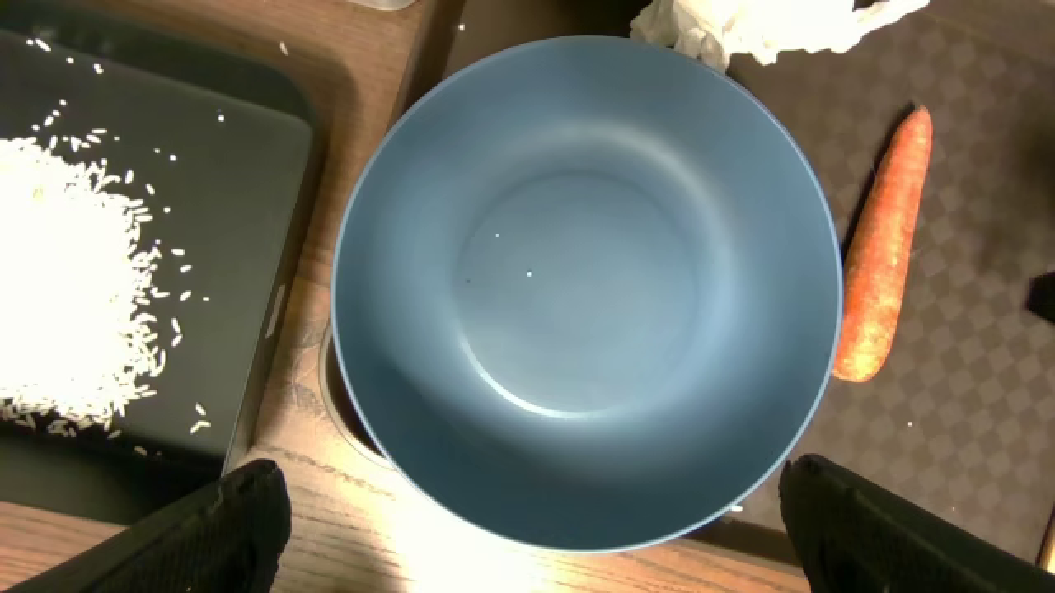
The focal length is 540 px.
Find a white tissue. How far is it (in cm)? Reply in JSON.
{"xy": [712, 30], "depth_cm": 23.4}
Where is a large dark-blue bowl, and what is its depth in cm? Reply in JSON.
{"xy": [587, 277], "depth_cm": 25.2}
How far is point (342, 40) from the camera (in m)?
0.241
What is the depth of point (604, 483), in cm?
23.9
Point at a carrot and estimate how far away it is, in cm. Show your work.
Pixel: (881, 247)
Opposite edges: (855, 381), (905, 119)
Apparent size = √((905 − 855)² + (381 − 119)²) = 267 px
Real size ≈ 12.8 cm
Depth = focal length × real size / apparent size = 540 × 12.8 / 267 = 25.9 cm
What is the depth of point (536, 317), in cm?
25.1
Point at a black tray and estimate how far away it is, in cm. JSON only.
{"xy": [236, 183], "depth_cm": 23.6}
